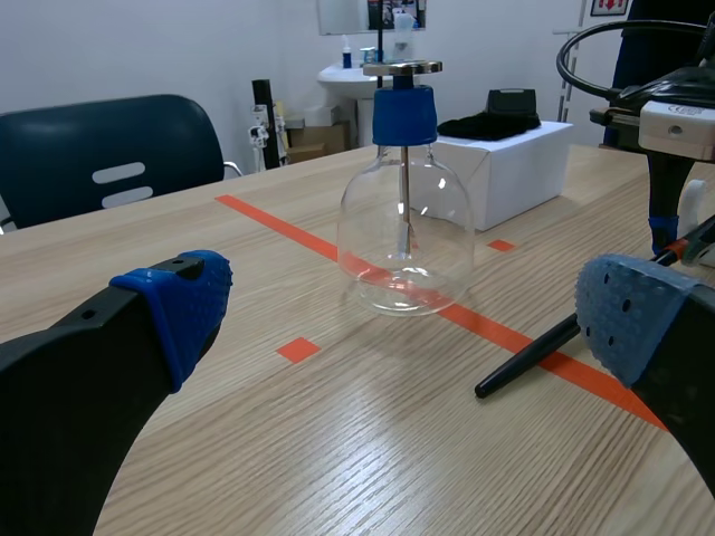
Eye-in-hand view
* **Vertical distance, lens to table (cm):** 17
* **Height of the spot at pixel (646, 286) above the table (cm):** 12
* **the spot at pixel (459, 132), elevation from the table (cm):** 8
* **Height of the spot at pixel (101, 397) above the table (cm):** 12
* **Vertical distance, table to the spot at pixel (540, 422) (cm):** 0
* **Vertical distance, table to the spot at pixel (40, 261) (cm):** 0
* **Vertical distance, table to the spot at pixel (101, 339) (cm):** 13
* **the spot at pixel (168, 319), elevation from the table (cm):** 12
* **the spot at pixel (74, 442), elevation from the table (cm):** 12
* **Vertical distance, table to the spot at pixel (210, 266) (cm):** 12
